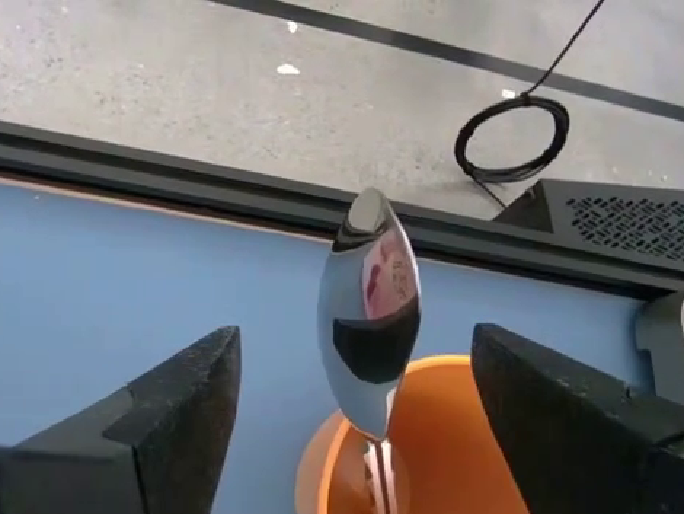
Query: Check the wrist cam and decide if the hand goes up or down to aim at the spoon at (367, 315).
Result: up
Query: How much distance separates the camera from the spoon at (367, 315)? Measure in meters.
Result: 0.081
